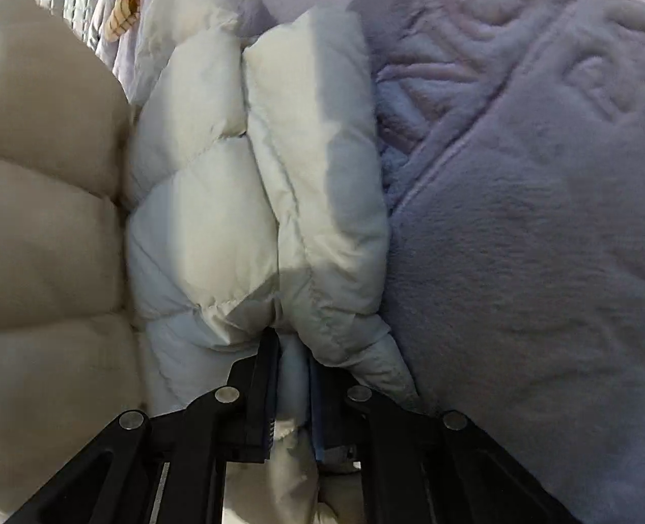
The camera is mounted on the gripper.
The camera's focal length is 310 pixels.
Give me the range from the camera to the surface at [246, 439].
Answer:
6.3 centimetres
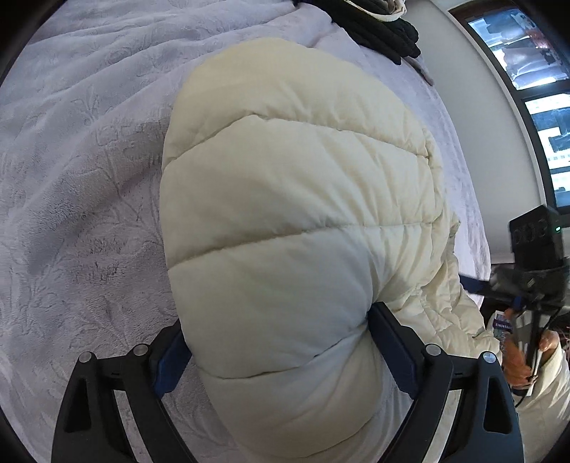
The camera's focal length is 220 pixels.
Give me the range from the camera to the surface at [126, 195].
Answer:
11.4 centimetres
